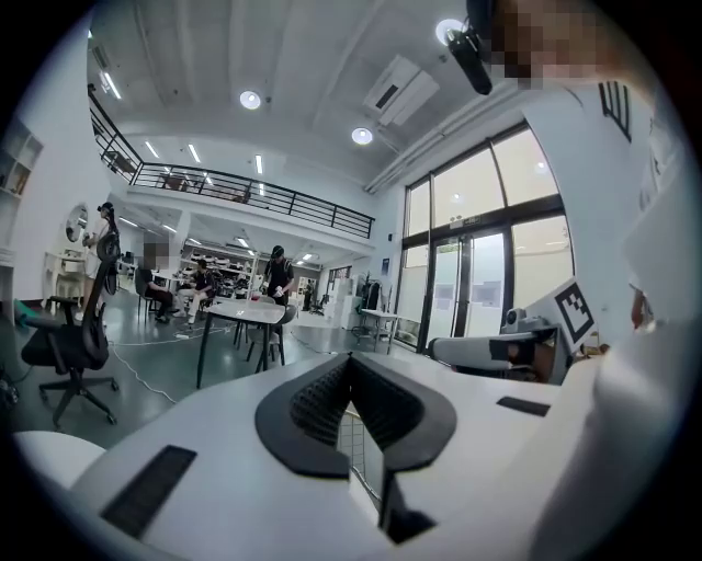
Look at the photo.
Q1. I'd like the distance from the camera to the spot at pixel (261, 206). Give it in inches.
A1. The camera is 150.9 in from the spot at pixel (261, 206).

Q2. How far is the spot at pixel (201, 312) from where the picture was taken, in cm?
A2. Approximately 274.6 cm.

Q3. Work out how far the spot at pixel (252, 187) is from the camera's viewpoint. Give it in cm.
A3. The depth is 350.2 cm.

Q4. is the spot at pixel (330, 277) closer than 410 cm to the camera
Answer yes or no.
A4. No.

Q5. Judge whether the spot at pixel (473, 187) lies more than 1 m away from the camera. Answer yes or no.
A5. Yes.

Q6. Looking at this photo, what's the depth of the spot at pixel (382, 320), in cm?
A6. Maybe 283.4 cm.

